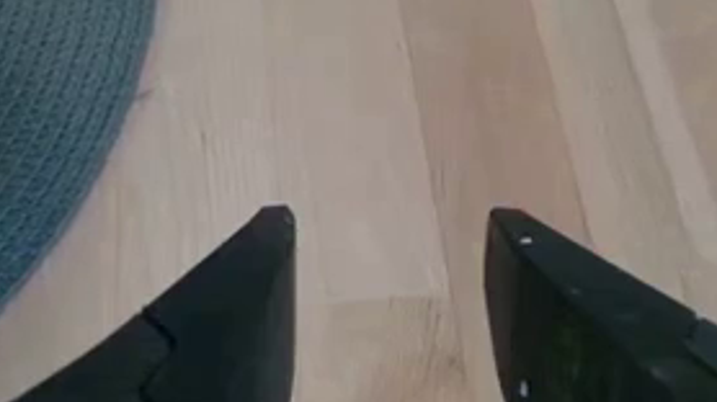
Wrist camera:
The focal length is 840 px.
Is the spot at (x=713, y=364) nearer the camera than the spot at (x=315, y=364) is? Yes or no? -> Yes
Is the spot at (x=256, y=122) nearer the camera than the spot at (x=261, y=256) is? Yes or no? -> No
Is the spot at (x=550, y=295) nearer the camera than the spot at (x=375, y=374) is? Yes or no? -> Yes
how far the spot at (x=315, y=364) from the spot at (x=194, y=258)
Use millimeters. No need to be exact. Just the number. -> 44
The spot at (x=256, y=122) to the spot at (x=713, y=364), how far (millimeters)? No need to be exact. Just the number. -> 195
What is the true 3D distance from the spot at (x=550, y=295) to the spot at (x=375, y=374) (millimeters)? No need to be exact. Just the number. -> 149
